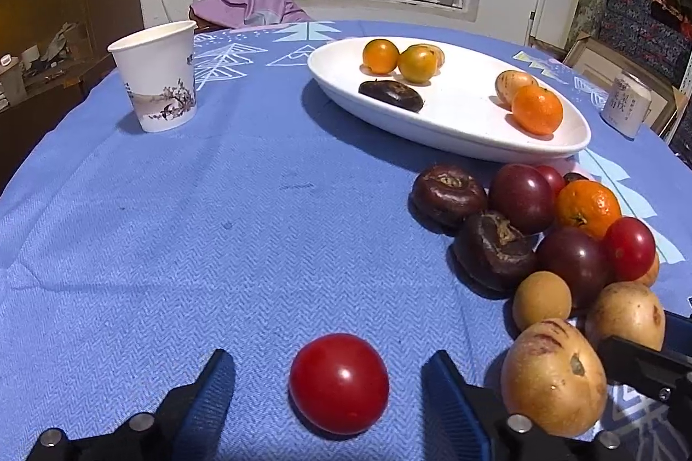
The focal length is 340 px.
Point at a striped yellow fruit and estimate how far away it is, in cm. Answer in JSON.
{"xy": [553, 377], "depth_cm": 8.7}
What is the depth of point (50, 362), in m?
0.11
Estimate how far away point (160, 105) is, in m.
0.22
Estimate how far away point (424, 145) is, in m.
0.22
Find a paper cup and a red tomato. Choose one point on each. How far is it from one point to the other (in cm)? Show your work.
Paper cup: pixel (160, 75), depth: about 19.7 cm
Red tomato: pixel (339, 384), depth: about 9.3 cm
Offset in the image plane: about 22.1 cm
Depth offset = 19.7 - 9.3 = 10.4 cm
Total distance = sqrt(offset in the image plane^2 + depth offset^2) = sqrt(22.1^2 + 10.4^2) = 24.4 cm
